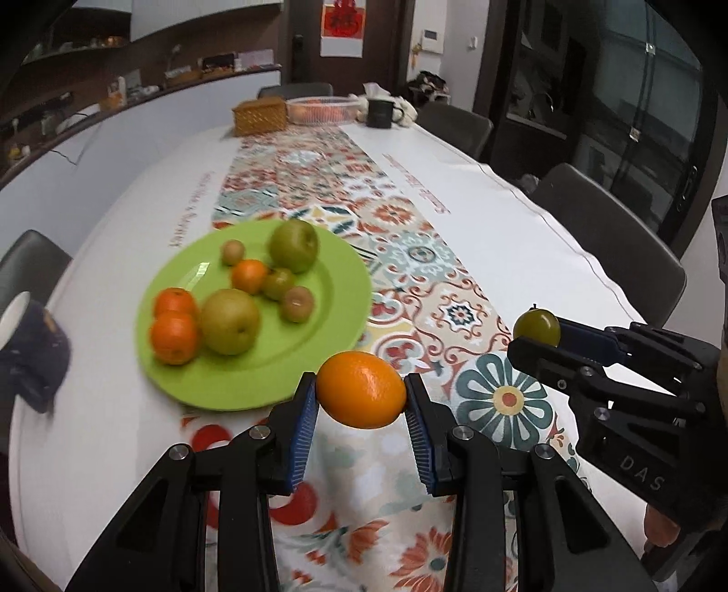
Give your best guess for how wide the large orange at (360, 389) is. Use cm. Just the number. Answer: 3.7
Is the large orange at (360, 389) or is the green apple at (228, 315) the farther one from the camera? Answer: green apple
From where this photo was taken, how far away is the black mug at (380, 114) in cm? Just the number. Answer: 72.0
